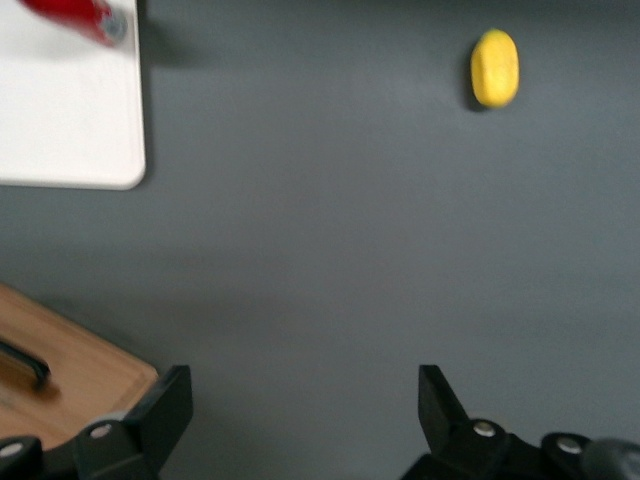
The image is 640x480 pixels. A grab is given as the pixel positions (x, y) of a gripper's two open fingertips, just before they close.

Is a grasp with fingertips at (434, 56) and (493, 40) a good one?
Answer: No

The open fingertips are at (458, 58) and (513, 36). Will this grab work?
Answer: Yes

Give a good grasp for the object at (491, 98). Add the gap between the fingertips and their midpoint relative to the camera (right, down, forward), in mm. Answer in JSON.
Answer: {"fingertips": [[458, 92], [520, 51]], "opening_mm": 88, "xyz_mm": [203, -208, 472]}

